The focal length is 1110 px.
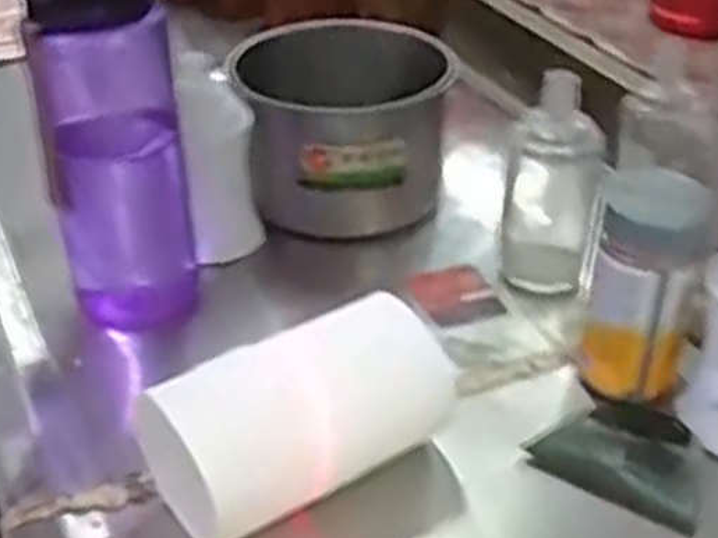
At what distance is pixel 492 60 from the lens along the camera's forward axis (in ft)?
3.017

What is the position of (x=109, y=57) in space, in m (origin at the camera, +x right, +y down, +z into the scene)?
(-0.121, -0.103, 0.541)

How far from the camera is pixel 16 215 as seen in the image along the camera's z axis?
1.153m

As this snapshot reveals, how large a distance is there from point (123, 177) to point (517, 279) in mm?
229

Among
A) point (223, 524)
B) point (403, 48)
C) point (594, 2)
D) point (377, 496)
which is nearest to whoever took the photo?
point (223, 524)

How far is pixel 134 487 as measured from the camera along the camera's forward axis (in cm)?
50.0

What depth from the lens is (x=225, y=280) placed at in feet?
2.222

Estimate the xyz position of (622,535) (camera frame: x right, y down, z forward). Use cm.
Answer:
(13.2, 13.4, 55.5)

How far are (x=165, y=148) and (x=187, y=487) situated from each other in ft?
0.624

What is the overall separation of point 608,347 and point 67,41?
11.71 inches

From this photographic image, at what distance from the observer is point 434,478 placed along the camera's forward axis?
20.58 inches

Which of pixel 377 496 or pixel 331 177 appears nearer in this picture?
pixel 377 496

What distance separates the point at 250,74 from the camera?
702 mm

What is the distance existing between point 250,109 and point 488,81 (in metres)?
0.320

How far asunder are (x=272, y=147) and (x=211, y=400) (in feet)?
0.753

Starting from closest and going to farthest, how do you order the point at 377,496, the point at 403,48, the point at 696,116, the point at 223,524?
1. the point at 223,524
2. the point at 377,496
3. the point at 696,116
4. the point at 403,48

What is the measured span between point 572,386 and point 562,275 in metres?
0.089

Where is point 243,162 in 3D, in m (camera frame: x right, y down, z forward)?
(-0.070, -0.064, 0.667)

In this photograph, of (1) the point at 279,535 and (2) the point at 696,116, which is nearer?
(1) the point at 279,535

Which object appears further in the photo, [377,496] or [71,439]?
[71,439]

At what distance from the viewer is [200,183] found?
2.146ft

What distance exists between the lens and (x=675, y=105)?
0.632 meters

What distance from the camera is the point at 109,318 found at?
2.041 feet
